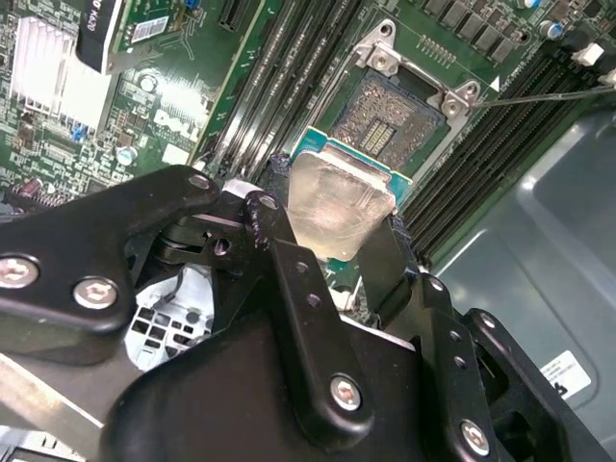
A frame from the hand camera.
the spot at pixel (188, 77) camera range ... 198 mm
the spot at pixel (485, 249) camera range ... 234 mm
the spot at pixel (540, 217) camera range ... 209 mm
